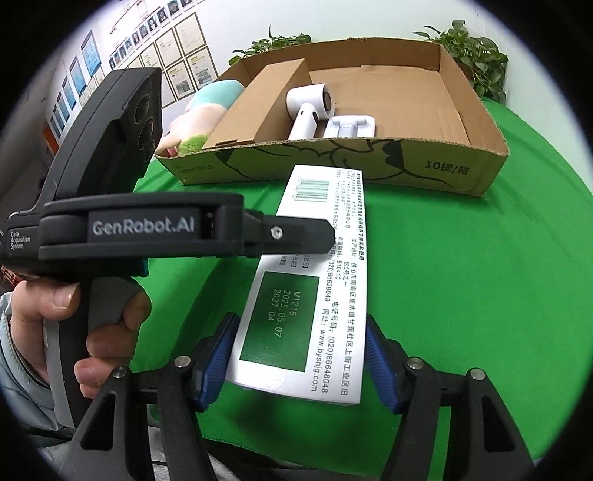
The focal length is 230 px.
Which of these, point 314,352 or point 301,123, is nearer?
point 314,352

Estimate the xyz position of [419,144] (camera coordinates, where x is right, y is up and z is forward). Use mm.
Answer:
(94, 86, 143)

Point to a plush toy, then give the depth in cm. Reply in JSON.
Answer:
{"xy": [200, 111], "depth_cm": 24.6}

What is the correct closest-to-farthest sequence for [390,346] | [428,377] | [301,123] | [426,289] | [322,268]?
[428,377]
[390,346]
[322,268]
[426,289]
[301,123]

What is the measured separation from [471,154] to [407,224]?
0.278 feet

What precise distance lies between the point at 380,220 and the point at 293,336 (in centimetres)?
12.6

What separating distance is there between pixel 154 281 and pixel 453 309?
10.78 inches

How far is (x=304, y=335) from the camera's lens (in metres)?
0.100

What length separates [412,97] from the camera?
0.262 meters

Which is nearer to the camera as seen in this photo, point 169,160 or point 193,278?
point 193,278

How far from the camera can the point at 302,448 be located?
0.102m

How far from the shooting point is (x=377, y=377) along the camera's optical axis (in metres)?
0.080

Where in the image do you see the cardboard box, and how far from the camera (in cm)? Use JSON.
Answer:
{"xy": [463, 174], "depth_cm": 15.0}

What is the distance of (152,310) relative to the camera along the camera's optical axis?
18.5 centimetres

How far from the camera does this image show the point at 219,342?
0.284 ft

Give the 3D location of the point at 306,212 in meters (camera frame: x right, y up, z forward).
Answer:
(0.005, 0.028, 0.143)

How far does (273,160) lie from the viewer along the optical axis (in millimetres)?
211

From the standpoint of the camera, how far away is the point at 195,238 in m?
0.064
